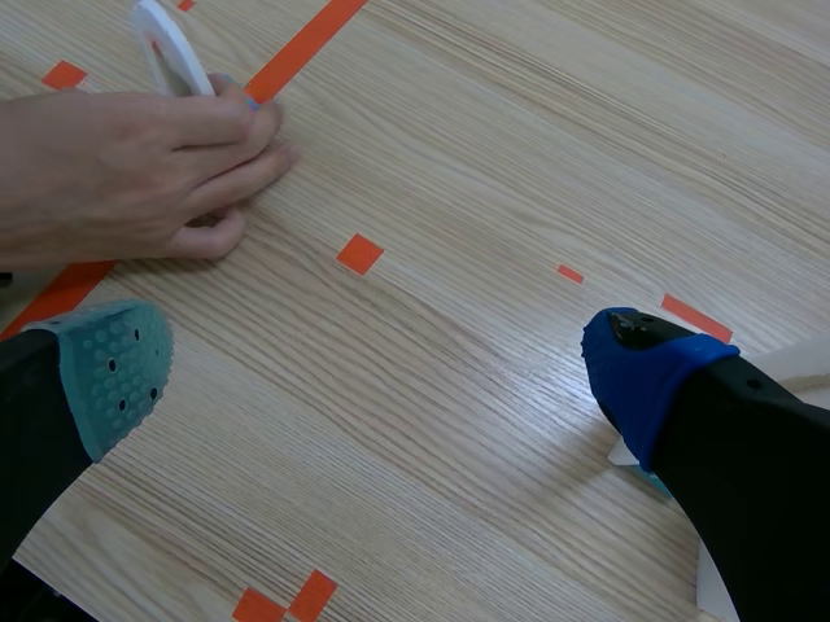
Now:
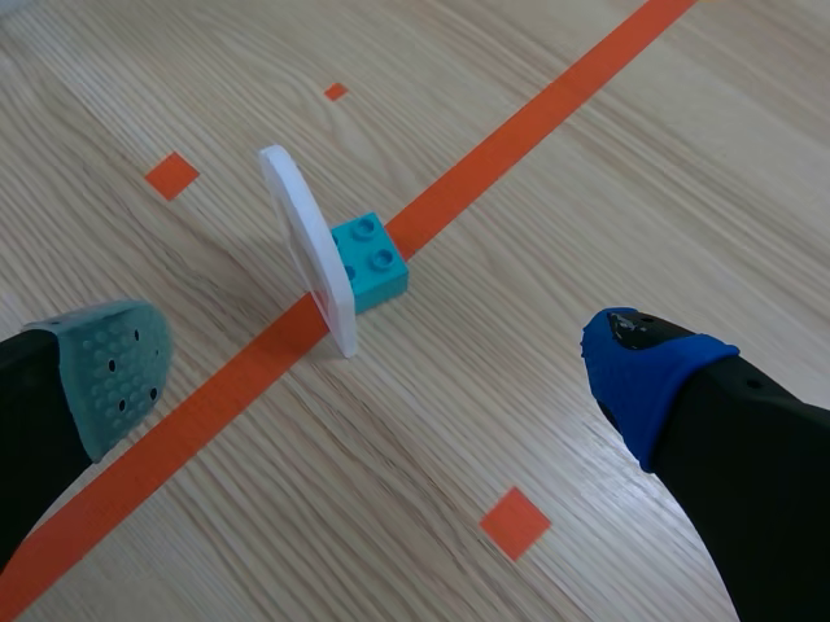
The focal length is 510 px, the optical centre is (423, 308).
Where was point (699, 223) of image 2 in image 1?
[463, 62]
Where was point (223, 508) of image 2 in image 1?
[156, 283]
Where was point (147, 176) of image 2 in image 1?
[42, 80]
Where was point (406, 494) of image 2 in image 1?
[284, 251]
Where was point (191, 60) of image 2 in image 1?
out of view
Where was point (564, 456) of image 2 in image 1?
[388, 212]
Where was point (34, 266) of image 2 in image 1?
out of view
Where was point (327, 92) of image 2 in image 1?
[179, 6]
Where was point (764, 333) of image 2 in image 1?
[512, 123]
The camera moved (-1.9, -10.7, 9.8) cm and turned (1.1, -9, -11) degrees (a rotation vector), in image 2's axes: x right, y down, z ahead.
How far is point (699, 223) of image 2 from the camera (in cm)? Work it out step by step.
In image 1: (463, 62)
Lens distortion: small
Without the rotation = (463, 62) rotated by (-1.1, 9, 11) degrees = (591, 86)
Parallax in y = 86 − 223 = -137 px
Pixels from centre = 86 − 308 = -222 px
Depth = (focal length × move down − pixels from centre × move ahead) / parallax = (510 × (-10.7) − (-222) × 9.8) / (-137) = (-5457 − (-2175.6)) / (-137) = -3281.4 / (-137) = 24.0 cm
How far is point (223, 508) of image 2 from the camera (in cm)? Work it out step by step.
In image 1: (156, 283)
Lens distortion: small
Without the rotation = (156, 283) rotated by (-1.1, 9, 11) degrees = (259, 254)
Parallax in y = 254 − 508 = -254 px
Pixels from centre = 254 − 308 = -54 px
Depth = (focal length × move down − pixels from centre × move ahead) / parallax = (510 × (-10.7) − (-54) × 9.8) / (-254) = (-5457 − (-529.2)) / (-254) = -4927.8 / (-254) = 19.4 cm
